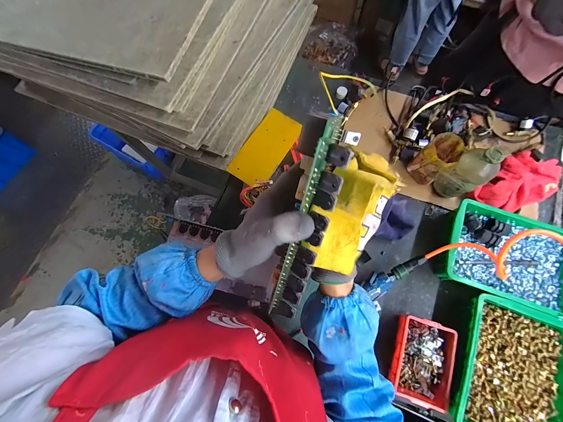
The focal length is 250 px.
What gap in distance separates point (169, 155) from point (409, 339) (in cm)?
137.4

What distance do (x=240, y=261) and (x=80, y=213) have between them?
5.270 feet

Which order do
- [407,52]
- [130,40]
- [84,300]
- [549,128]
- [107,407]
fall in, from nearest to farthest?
[107,407], [84,300], [130,40], [549,128], [407,52]

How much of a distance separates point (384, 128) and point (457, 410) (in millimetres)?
608

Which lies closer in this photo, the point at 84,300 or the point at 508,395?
the point at 84,300

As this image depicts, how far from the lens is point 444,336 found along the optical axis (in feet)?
1.614

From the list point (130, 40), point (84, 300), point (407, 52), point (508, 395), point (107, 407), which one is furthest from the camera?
point (407, 52)

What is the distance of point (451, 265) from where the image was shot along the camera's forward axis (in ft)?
1.646

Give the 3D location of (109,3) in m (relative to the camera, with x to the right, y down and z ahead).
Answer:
(-0.287, -0.346, 0.415)

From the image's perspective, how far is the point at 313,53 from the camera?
1.680 m

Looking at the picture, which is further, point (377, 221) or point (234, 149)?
point (234, 149)

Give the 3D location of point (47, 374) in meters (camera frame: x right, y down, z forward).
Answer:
(-0.173, 0.120, 0.183)

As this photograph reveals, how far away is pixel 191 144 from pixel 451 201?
0.590 metres

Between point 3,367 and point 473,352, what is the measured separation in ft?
2.042

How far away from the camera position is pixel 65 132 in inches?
59.88

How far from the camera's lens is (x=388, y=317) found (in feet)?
1.803

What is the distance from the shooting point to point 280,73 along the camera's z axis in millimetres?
694

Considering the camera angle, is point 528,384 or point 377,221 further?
point 528,384

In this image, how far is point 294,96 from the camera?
72.3 cm

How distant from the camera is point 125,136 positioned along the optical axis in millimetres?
1049

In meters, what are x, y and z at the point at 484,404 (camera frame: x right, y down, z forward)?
(0.356, 0.340, 0.436)

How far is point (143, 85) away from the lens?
0.400 meters

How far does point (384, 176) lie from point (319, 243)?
0.364 feet
